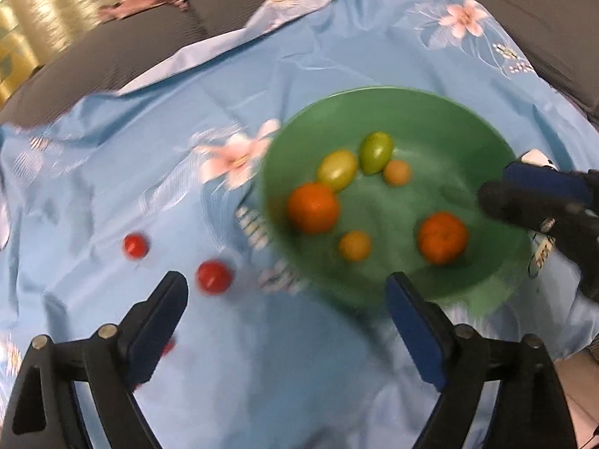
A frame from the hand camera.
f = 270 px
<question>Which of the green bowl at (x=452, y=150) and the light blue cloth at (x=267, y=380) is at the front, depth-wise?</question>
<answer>light blue cloth</answer>
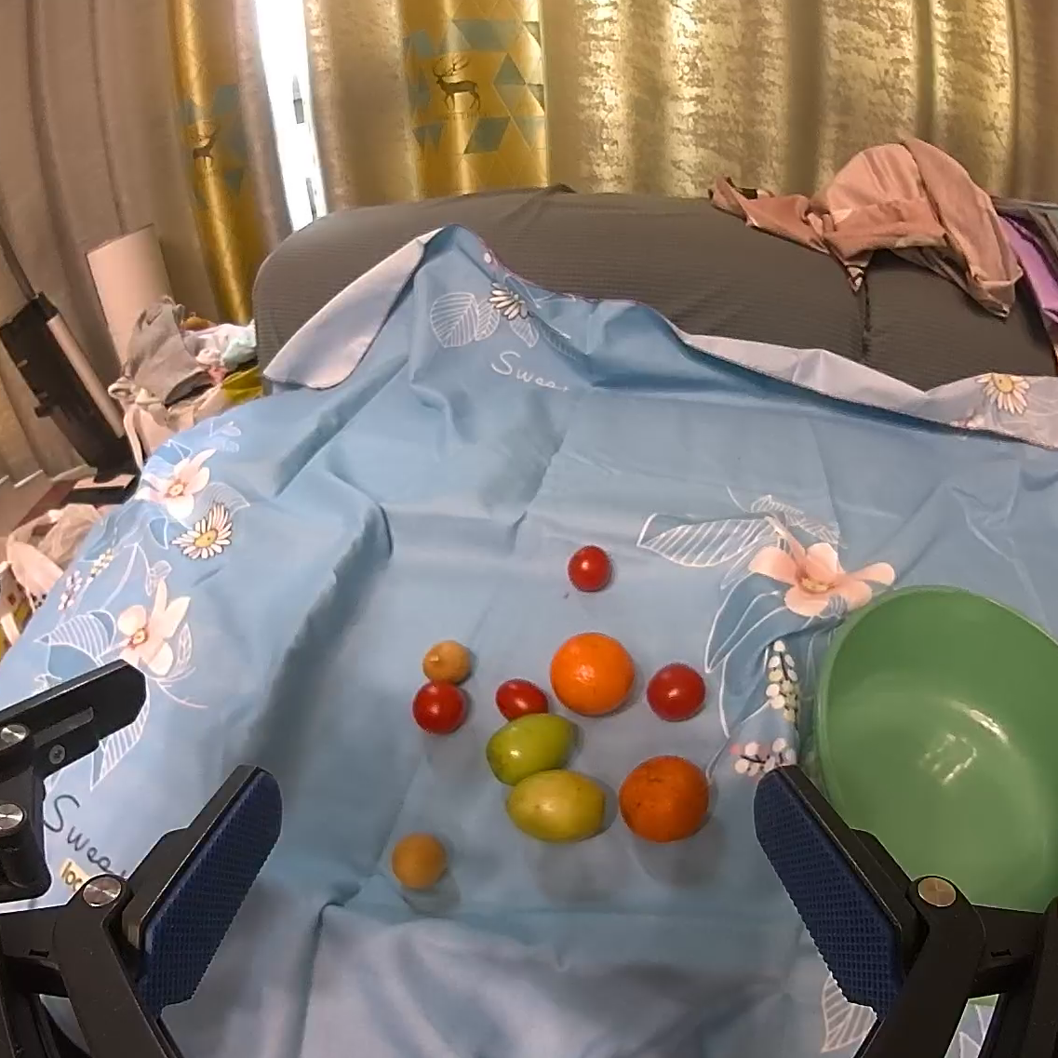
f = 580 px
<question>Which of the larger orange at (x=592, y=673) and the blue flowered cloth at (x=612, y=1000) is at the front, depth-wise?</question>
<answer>blue flowered cloth</answer>
